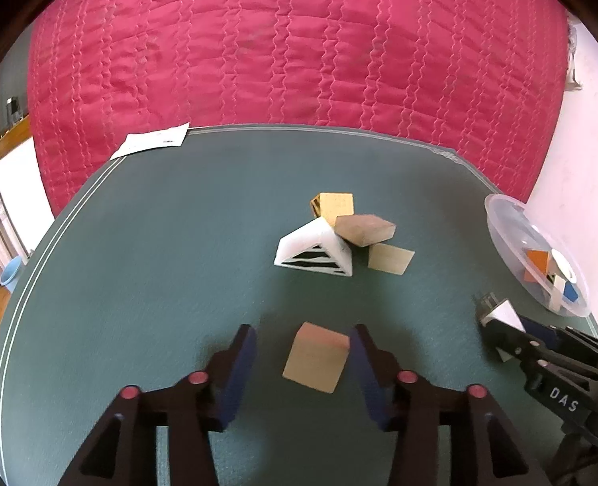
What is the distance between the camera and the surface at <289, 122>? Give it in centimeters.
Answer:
Looks like 48.5 cm.
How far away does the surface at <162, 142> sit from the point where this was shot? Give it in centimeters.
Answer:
Looks like 36.9 cm.
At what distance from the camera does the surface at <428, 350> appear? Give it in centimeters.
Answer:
About 13.7 cm from the camera.
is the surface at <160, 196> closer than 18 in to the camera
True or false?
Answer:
true
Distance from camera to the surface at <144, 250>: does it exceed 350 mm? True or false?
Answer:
false
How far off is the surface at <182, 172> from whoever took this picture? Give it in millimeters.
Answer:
The depth is 291 mm.
